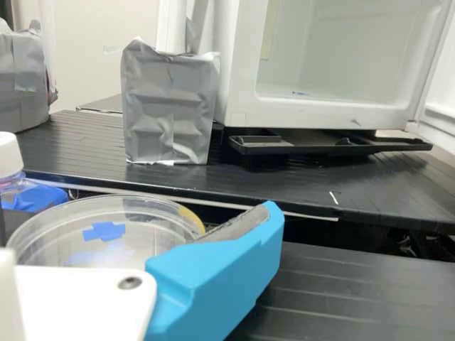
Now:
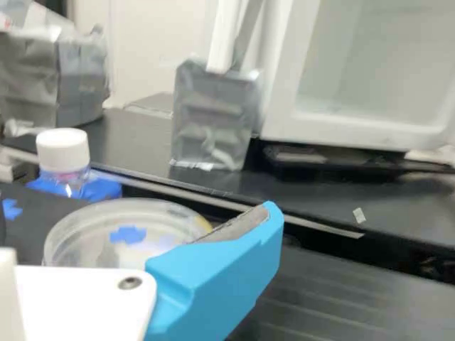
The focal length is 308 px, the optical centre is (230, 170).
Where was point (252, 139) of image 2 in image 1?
[213, 130]
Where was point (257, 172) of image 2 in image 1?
[222, 164]
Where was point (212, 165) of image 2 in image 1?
[173, 160]
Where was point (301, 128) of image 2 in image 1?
[266, 113]
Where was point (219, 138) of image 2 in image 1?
[178, 131]
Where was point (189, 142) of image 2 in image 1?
[145, 137]
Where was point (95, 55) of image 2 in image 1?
[33, 50]
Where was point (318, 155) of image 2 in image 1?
[287, 140]
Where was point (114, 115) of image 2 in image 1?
[61, 119]
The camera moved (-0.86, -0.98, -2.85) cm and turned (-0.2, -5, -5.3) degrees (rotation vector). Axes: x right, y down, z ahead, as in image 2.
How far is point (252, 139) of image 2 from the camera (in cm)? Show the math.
Same point in image 1: (213, 130)
Lens distortion: small
Corrected for the turn = (213, 130) rotated by (0.2, 5, 5.3) degrees = (244, 129)
Shift in y = 129 - 139 = -10 px
Pixels from centre = 129 - 170 = -41 px
Depth = (focal length * move down - pixels from centre * move ahead) / shift = (308 * (-0.98) - (-41) * (-2.85)) / (-10) = (-301.84 - 116.85) / (-10) = -418.69 / (-10) = 41.9 cm
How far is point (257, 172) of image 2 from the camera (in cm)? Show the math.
Same point in image 1: (222, 164)
Lens distortion: small
Corrected for the turn = (222, 164) rotated by (0.2, 5, 5.3) degrees = (250, 163)
Shift in y = 163 - 172 = -9 px, too small to triangulate
Depth ~ 38.3 cm
